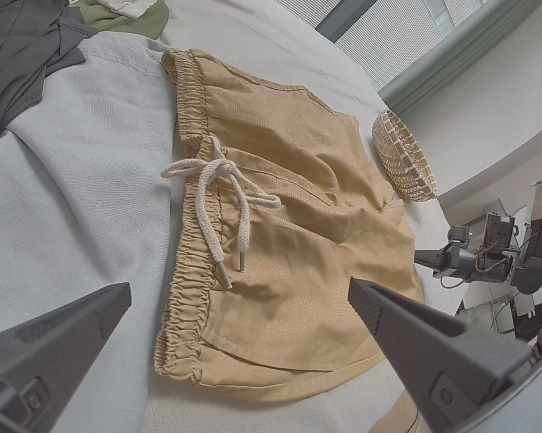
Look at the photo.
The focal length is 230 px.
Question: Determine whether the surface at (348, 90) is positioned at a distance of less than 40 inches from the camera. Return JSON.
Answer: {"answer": true}

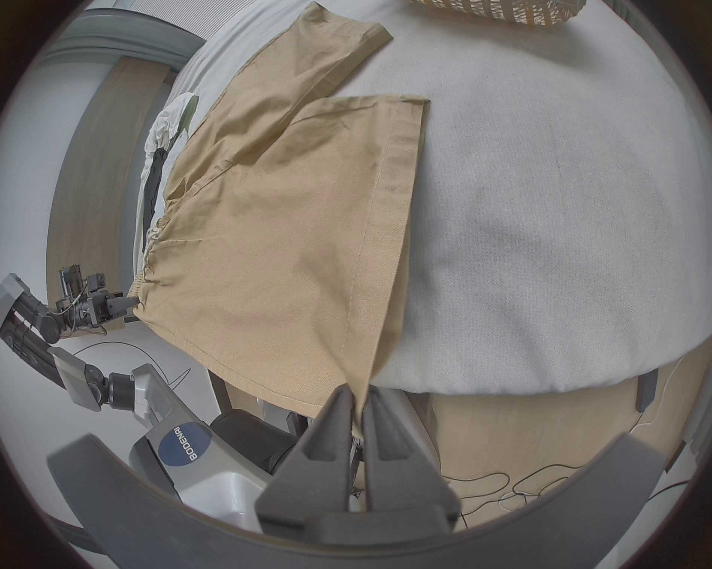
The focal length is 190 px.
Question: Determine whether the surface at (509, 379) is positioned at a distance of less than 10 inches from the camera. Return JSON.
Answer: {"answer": true}

